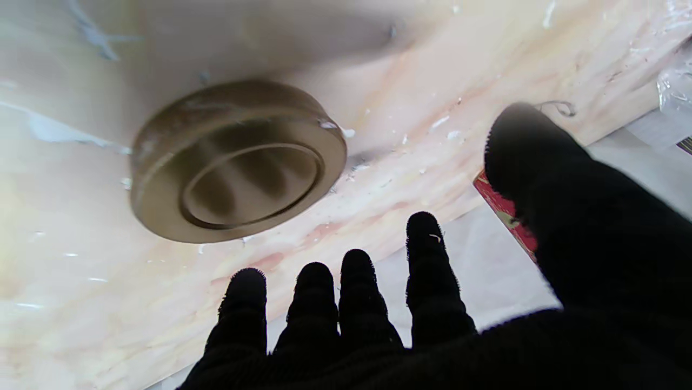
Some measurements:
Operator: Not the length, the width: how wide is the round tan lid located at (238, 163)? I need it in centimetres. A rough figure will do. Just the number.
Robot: 8
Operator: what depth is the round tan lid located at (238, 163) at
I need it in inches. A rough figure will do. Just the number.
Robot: 4
